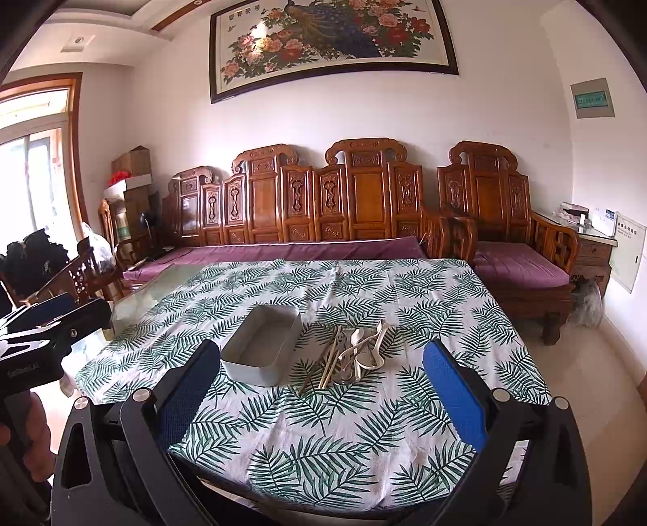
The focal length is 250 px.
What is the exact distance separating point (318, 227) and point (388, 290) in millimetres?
979

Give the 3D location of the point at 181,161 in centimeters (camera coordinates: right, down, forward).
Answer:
(-121.1, -96.5, 174.3)

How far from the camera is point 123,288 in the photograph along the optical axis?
1.514 metres

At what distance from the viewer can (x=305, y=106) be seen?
1419 millimetres

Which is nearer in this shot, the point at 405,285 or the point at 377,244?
the point at 405,285

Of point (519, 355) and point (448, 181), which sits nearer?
point (519, 355)

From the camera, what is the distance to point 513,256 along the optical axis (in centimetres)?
105.6

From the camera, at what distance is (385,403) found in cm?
37.3

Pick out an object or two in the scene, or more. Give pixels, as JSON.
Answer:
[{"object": "bright window", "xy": [32, 162]}]

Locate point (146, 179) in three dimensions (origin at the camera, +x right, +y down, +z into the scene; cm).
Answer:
(-158.7, -84.5, 172.9)

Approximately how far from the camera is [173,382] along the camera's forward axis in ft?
0.246

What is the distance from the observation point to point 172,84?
1466mm

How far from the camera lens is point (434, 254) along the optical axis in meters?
1.108

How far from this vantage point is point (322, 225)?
5.255 ft

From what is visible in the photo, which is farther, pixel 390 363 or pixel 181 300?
pixel 181 300

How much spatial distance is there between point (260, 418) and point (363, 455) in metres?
0.183

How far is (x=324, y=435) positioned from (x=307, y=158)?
1.614 meters

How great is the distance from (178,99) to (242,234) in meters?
1.435
